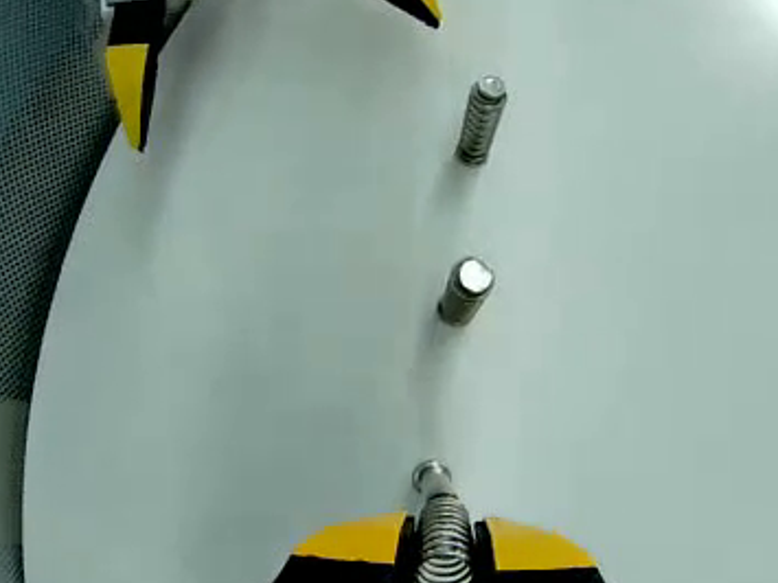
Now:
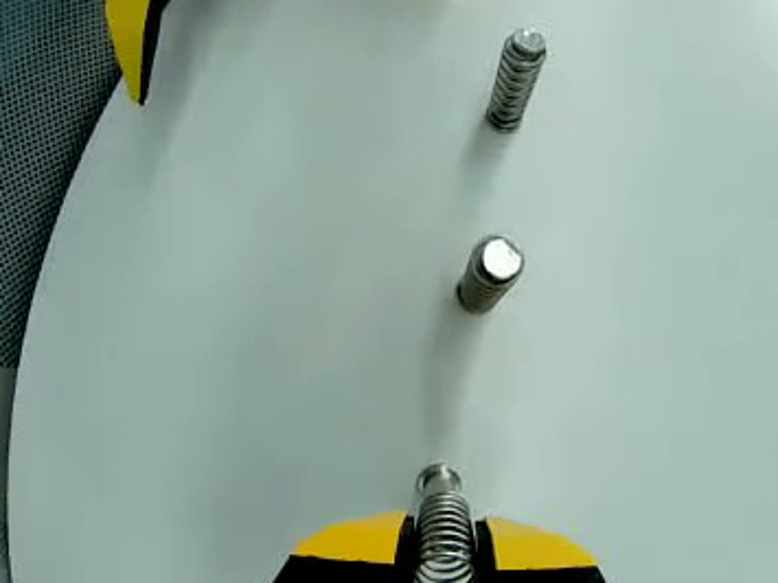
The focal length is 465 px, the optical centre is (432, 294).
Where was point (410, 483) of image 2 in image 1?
[406, 480]
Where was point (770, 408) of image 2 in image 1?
[737, 400]
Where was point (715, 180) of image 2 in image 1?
[672, 195]
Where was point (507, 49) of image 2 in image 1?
[473, 94]
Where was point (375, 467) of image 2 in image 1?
[373, 470]
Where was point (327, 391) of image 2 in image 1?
[326, 403]
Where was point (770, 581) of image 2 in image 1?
[754, 564]
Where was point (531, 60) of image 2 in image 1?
[494, 103]
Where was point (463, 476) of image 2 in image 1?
[452, 471]
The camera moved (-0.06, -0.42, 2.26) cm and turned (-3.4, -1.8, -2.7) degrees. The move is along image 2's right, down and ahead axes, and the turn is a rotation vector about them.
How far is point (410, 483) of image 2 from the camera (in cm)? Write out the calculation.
Same point in image 1: (406, 480)
Lens distortion: too large to triangulate
Depth by eye ≈ 17.4 cm
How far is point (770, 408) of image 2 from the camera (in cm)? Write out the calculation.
Same point in image 1: (737, 400)
Lens distortion: too large to triangulate
Depth by eye ≈ 18.3 cm
